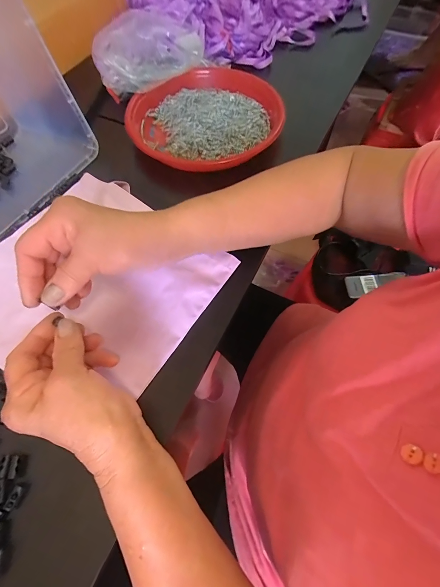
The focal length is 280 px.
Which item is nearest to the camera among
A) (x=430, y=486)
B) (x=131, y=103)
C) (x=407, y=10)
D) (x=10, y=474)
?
(x=430, y=486)

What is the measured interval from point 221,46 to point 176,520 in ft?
2.29

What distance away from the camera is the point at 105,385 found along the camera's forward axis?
21.8 centimetres

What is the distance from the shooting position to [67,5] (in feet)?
2.03

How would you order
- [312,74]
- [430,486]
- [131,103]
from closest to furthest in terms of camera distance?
[430,486] < [131,103] < [312,74]

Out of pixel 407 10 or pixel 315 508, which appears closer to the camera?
pixel 315 508

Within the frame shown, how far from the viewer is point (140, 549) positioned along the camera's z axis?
0.610 feet

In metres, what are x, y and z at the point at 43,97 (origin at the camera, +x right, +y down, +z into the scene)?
(-0.243, -0.269, 0.396)

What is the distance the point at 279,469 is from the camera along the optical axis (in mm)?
254

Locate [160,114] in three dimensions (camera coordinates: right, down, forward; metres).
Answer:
(-0.098, -0.293, 0.472)

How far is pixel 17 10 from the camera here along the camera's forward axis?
30.2cm

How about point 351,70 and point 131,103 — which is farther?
point 351,70

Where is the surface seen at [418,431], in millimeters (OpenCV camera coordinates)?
(126, 88, 175)

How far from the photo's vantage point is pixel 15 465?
9.54 inches

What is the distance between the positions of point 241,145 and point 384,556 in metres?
0.47

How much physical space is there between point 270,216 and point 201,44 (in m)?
0.40

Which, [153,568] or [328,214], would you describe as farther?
[328,214]

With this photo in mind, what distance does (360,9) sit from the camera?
632 millimetres

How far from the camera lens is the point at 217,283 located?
0.33 metres

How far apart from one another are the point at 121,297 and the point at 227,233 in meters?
0.13

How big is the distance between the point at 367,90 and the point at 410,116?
1080 mm

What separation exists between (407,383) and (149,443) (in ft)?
0.65

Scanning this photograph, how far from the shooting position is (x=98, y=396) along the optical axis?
0.21m
